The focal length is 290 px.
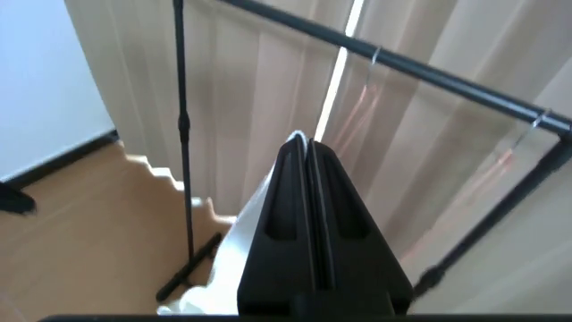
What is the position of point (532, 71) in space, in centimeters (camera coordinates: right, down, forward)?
(46.1, -16.8, 53.7)

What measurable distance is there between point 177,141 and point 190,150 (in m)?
0.11

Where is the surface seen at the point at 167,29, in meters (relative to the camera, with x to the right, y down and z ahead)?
(-0.412, -0.466, 1.019)

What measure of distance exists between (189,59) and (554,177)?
3.612ft

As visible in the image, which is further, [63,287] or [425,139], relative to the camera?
[63,287]

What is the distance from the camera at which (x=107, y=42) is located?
1269 millimetres

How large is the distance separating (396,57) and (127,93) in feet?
4.54

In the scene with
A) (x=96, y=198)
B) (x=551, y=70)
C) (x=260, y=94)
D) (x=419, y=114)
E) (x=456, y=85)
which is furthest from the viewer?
(x=96, y=198)

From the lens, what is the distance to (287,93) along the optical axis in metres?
0.90

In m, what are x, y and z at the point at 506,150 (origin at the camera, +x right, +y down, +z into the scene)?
(0.471, -0.023, 0.614)

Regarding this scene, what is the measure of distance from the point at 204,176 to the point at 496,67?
4.149ft

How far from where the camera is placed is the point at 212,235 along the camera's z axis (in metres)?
1.51

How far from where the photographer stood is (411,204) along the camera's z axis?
2.866ft

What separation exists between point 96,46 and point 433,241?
62.35 inches

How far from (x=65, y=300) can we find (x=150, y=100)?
0.91 metres

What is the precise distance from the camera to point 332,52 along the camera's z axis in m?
0.73

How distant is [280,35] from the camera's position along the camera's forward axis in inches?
30.78

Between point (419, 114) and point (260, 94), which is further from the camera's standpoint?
point (260, 94)

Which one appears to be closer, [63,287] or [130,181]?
[63,287]

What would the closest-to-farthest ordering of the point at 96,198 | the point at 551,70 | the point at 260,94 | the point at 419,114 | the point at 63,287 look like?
the point at 551,70 < the point at 419,114 < the point at 260,94 < the point at 63,287 < the point at 96,198

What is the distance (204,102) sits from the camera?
1.14 metres

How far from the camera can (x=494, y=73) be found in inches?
23.66

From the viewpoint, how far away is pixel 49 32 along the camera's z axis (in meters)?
1.32
